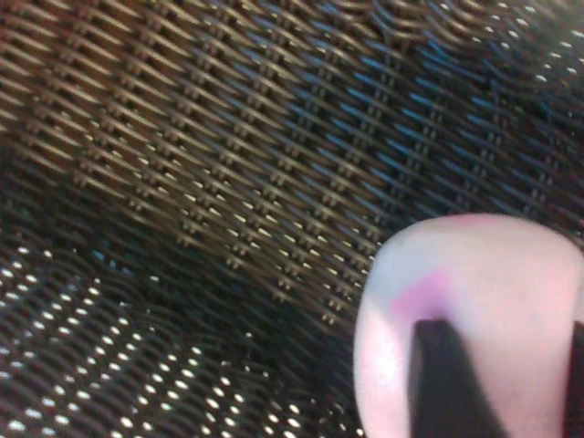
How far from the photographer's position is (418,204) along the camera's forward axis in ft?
0.706

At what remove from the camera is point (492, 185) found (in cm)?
21.2

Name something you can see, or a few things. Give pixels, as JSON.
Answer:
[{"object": "basket floor", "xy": [229, 182]}, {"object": "peach", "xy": [470, 319]}]

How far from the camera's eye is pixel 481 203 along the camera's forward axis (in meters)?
0.213

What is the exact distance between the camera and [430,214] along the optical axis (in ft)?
0.704
